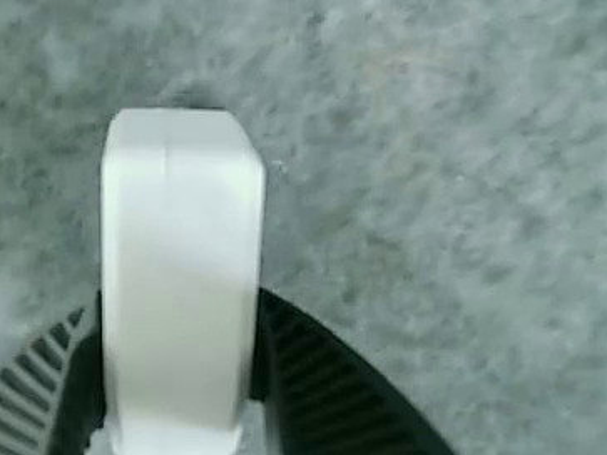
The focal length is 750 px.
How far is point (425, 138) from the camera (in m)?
0.130
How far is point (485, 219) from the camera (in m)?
0.135
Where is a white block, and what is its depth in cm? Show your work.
Pixel: (184, 256)
Edges: (102, 295), (255, 295)
Size in pixels = 255 - 102 = 153 px
True size ≈ 2.2 cm
Depth = focal length * true size / size in pixels = 750 * 2.2 / 153 = 10.8 cm
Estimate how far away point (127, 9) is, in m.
0.122
